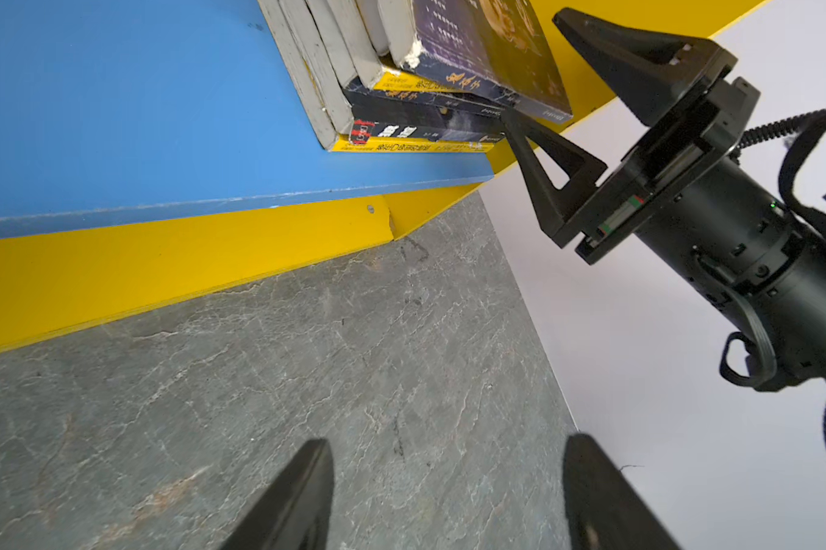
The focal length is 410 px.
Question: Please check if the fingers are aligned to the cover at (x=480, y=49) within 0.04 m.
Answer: Nope.

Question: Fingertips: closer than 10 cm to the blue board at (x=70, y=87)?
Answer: Nope.

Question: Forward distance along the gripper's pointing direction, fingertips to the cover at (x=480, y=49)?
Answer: ~18.1 cm.

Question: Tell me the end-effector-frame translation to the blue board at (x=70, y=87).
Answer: 12.3 cm to the left; 6.5 cm up; 8.3 cm forward.

